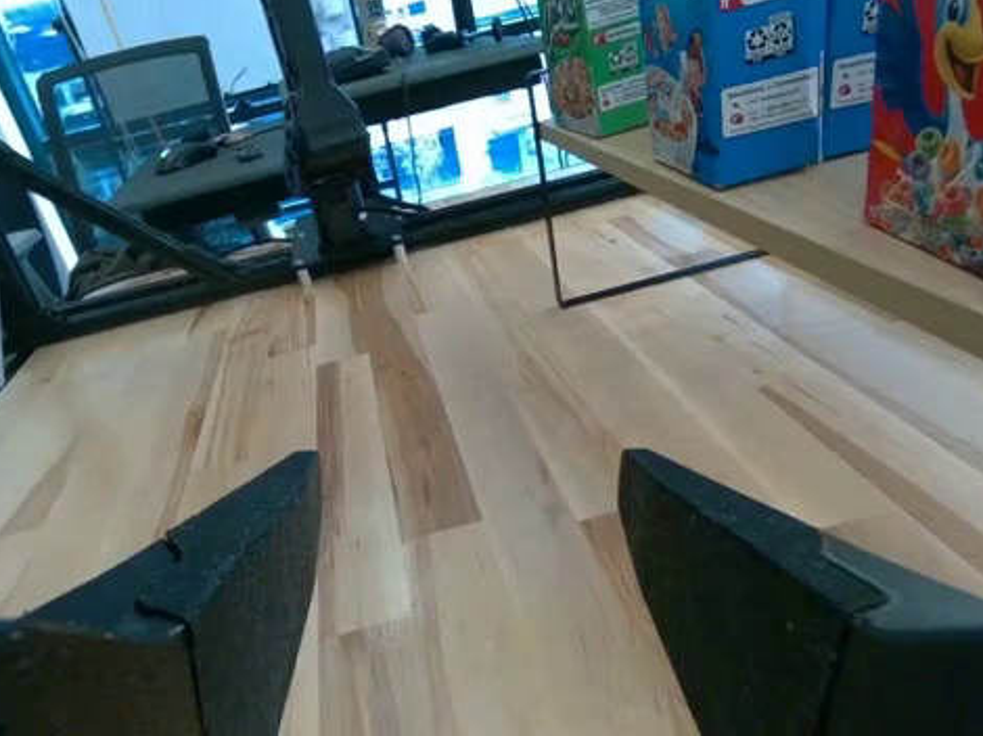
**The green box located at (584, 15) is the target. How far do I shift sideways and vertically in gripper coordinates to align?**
8.0 cm to the right, 10.2 cm up.

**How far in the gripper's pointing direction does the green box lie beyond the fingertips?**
31.1 cm.

